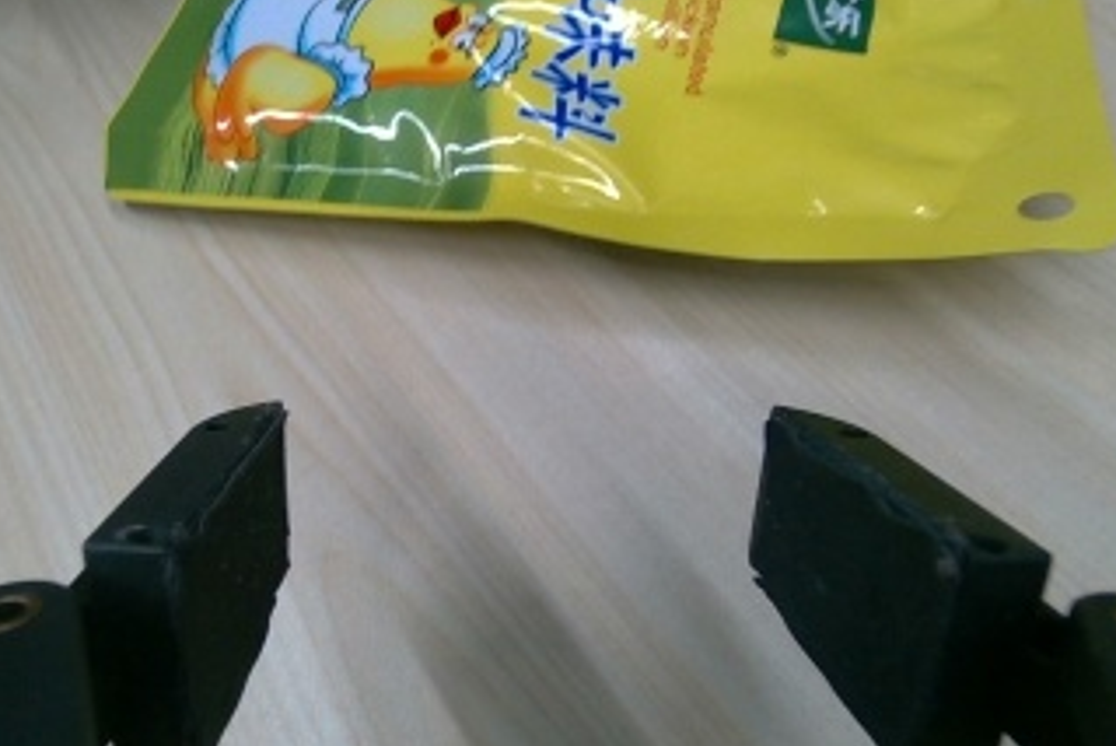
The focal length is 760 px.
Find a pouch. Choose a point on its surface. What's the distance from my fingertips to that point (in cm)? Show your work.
Where the fingertips would meet: at (506, 440), depth ≈ 11.2 cm
Pouch: at (634, 106), depth ≈ 15.3 cm
Forward = object depth − fingertip depth = 15.3 − 11.2 = 4.1 cm
Right of the fingertips ≈ 2.9 cm
Down from the fingertips ≈ -6.5 cm
Total distance = √(forward² + right² + down²) = √(4.1² + 2.9² + (-6.5)²) = 8.2 cm
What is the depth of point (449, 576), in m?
0.134
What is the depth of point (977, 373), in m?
0.133
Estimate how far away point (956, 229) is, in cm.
13.5
